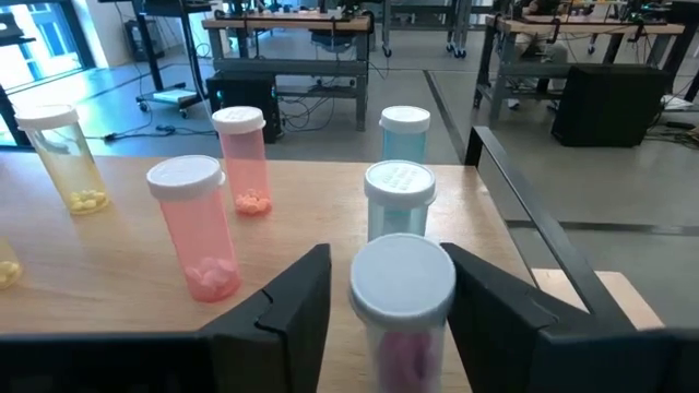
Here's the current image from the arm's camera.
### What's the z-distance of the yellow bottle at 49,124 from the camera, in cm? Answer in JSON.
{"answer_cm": 18.6}

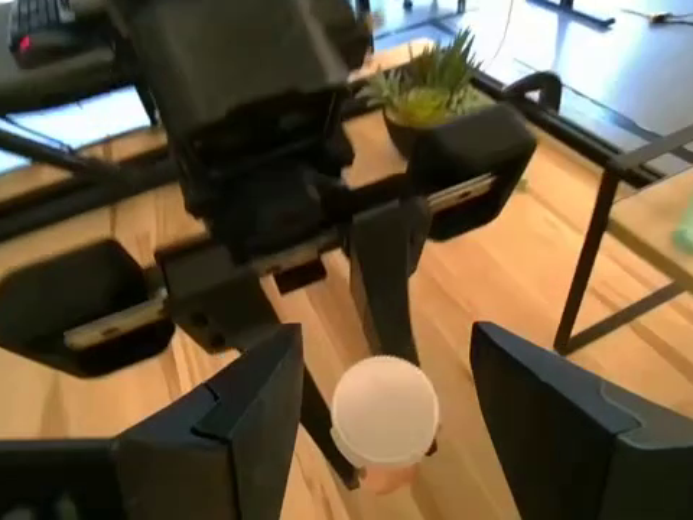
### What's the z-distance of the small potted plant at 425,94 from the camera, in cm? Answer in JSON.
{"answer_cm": 54.0}

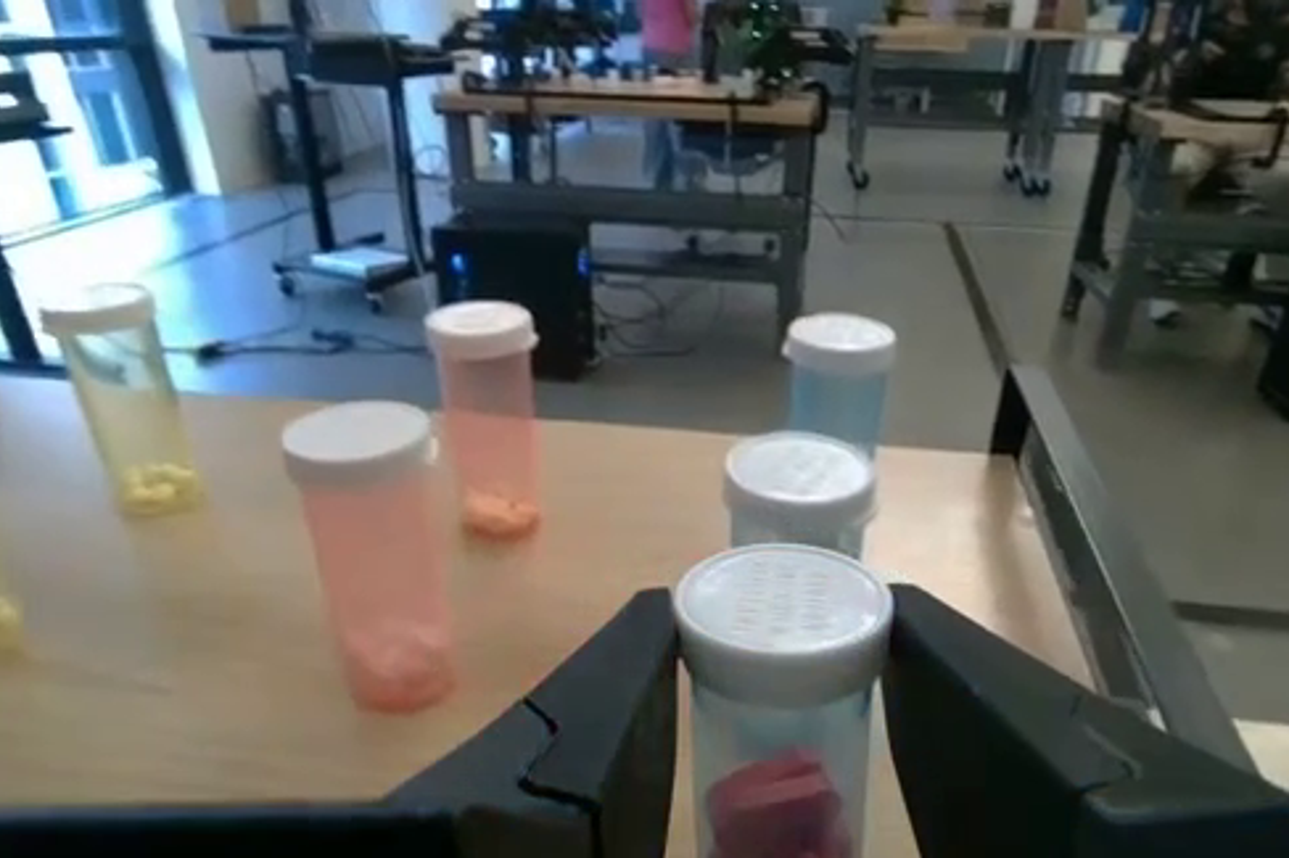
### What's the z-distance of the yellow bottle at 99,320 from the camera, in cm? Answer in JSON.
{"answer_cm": 21.9}

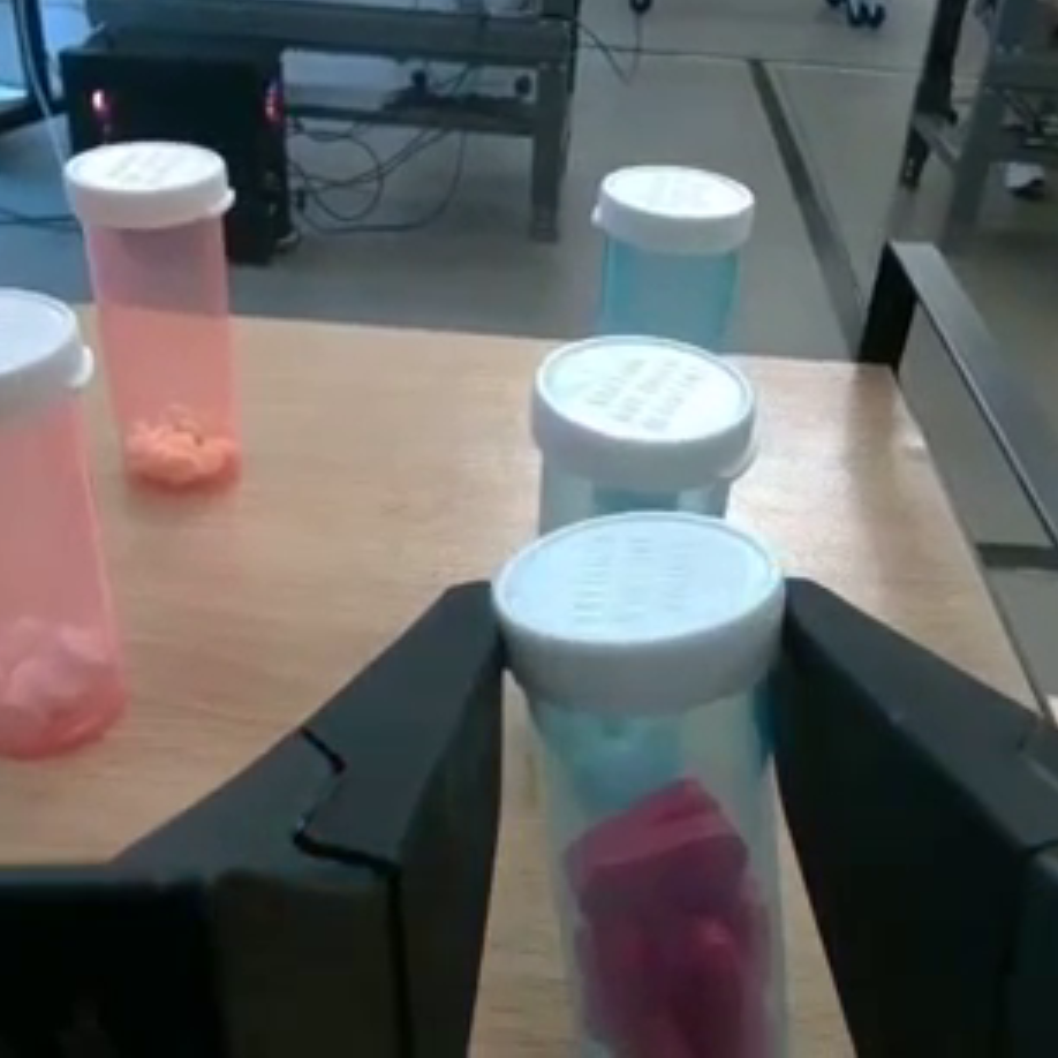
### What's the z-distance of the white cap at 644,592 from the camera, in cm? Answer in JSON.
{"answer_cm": 10.1}

